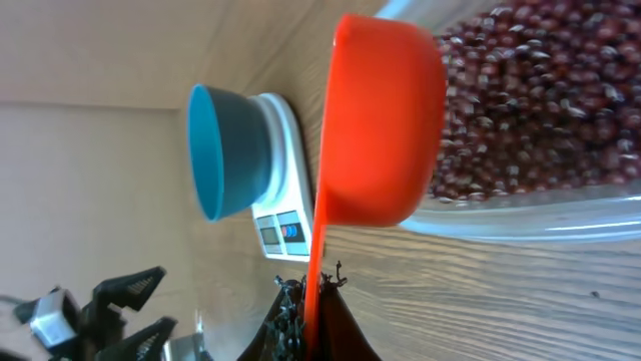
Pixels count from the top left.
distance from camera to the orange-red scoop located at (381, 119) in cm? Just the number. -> 8.5
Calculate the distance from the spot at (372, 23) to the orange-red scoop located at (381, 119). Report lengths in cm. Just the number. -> 2.8
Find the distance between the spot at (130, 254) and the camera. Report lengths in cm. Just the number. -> 100.5
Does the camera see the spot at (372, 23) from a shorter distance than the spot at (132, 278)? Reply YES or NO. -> YES.
